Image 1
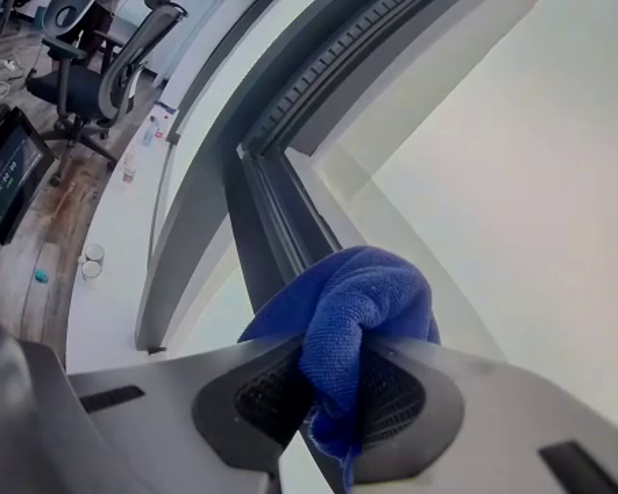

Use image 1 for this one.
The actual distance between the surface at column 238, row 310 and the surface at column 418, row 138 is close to 13.8 inches.
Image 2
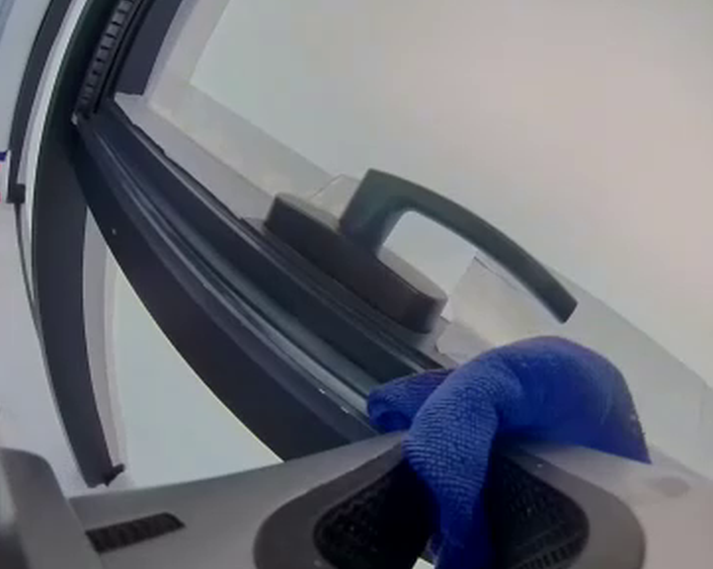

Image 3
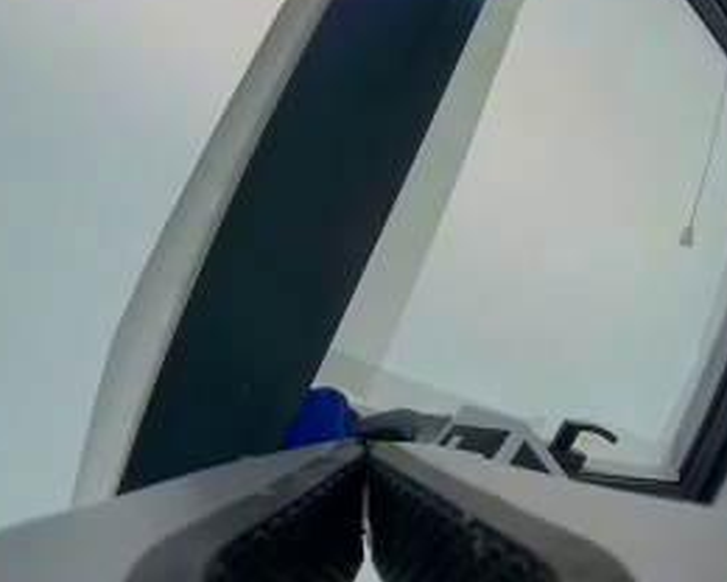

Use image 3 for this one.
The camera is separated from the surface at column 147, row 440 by 10.4 inches.
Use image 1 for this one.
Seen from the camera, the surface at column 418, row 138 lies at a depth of 6.7 inches.
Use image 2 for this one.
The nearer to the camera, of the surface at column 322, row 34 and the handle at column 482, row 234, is the handle at column 482, row 234.
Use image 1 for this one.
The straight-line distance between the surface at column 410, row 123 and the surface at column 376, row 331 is 8.1 inches.
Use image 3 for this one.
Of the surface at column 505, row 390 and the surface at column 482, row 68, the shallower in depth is the surface at column 482, row 68.
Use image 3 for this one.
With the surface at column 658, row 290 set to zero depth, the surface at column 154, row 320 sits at -11.3 inches.
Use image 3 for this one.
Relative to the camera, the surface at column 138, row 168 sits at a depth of 11.6 inches.
